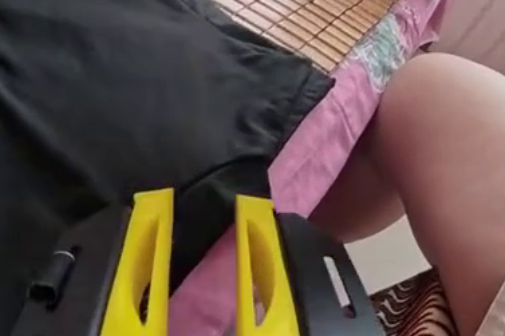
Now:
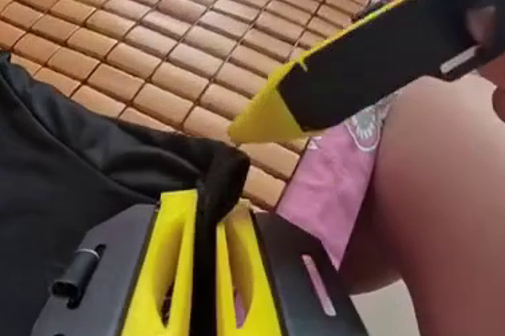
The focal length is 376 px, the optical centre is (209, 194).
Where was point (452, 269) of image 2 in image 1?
[445, 147]
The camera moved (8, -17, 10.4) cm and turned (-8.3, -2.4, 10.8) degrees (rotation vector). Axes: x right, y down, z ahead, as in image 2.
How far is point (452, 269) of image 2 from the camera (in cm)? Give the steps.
Same point in image 1: (445, 147)
Lens distortion: too large to triangulate
Depth ≈ 18.3 cm
